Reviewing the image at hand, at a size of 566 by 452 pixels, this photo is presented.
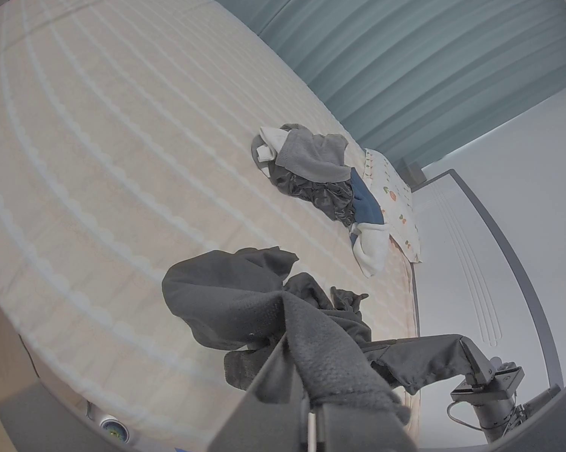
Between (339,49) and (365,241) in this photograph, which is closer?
(365,241)

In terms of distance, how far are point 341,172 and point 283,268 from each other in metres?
0.29

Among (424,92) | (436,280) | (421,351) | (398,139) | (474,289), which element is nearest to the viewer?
(421,351)

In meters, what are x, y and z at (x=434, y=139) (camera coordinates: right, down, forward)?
(1.183, -0.700, 1.192)

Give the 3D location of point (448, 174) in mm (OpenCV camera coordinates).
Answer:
(1069, -345, 976)

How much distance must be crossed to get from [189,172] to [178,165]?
2.1 centimetres

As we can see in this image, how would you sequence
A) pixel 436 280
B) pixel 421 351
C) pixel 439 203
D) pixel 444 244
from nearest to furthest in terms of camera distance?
pixel 421 351
pixel 436 280
pixel 444 244
pixel 439 203

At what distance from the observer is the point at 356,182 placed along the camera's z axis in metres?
0.53

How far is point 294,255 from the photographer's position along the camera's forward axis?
12.10 inches

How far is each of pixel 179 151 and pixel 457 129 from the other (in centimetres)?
179.4

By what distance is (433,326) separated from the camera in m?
0.52

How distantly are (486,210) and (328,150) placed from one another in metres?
0.85

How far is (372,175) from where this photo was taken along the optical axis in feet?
2.85

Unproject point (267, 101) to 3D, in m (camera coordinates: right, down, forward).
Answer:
(-0.061, -0.416, 0.595)

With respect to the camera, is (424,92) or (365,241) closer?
(365,241)

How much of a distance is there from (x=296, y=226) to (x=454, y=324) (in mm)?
633

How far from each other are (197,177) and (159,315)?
0.708 feet

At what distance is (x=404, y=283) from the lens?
0.68 meters

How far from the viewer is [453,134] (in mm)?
1089

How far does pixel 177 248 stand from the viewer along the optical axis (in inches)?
9.79

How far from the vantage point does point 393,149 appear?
55.16 inches

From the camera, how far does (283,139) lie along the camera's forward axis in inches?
15.69

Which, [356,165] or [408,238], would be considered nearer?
[408,238]
